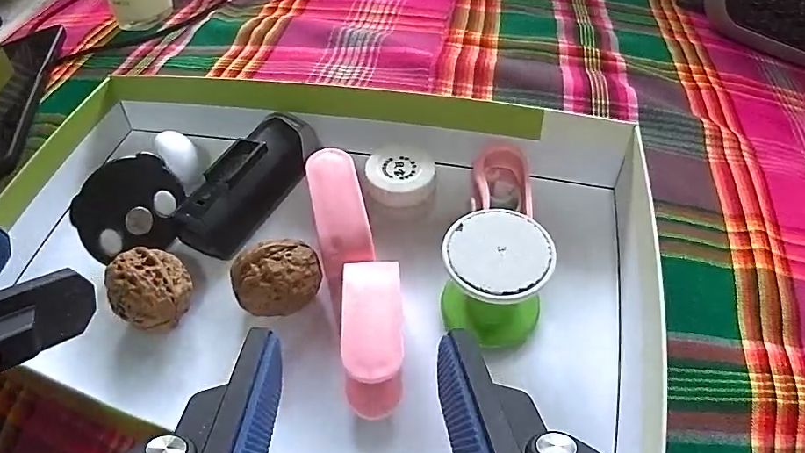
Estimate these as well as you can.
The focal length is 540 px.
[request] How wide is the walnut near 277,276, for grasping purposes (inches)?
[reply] Side to side, the width of the walnut near 277,276 is about 1.2 inches.
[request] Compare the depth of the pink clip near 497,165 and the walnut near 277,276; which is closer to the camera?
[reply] Of the two, the pink clip near 497,165 and the walnut near 277,276, the one nearest the camera is the walnut.
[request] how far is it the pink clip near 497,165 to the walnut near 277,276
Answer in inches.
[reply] Measured point to point, the pink clip near 497,165 and the walnut near 277,276 are 3.7 inches apart.
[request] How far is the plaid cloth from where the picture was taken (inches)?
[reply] The photo places the plaid cloth at a depth of 5.7 inches.
